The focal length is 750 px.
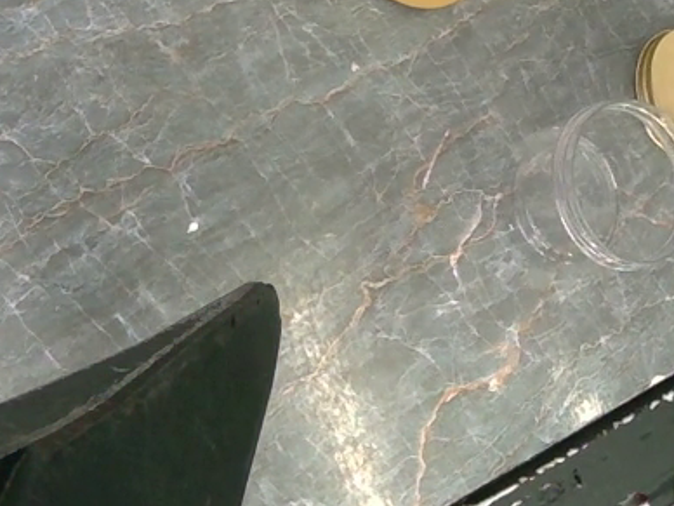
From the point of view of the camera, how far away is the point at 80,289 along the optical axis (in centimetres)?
31.6

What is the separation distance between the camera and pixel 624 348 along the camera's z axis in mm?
401

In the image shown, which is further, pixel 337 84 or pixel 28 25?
pixel 337 84

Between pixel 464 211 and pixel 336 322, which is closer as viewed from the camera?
pixel 336 322

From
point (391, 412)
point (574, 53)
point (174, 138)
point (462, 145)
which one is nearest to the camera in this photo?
point (174, 138)

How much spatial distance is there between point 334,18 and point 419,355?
165mm

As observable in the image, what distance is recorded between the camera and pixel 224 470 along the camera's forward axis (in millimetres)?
128

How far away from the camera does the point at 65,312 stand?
31.4cm

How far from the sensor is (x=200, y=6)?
33.9 cm

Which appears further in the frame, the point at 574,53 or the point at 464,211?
the point at 574,53

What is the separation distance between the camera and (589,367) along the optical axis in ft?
1.287

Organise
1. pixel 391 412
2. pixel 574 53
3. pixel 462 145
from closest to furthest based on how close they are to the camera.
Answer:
pixel 391 412 → pixel 462 145 → pixel 574 53

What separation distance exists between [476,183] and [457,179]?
0.036 ft

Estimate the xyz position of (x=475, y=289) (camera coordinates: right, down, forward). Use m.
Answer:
(0.069, 0.018, 0.373)

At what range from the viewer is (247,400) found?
13.8cm

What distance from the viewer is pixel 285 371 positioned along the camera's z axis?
0.339m

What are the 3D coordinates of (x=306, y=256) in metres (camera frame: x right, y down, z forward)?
(-0.012, 0.001, 0.346)

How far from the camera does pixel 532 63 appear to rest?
395 mm

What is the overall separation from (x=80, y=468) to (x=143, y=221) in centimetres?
24.4

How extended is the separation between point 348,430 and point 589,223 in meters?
0.172

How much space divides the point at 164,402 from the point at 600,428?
34.3 centimetres

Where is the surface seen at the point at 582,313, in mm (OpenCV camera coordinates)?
(133, 34, 394)

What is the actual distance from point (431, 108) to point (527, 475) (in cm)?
19.1
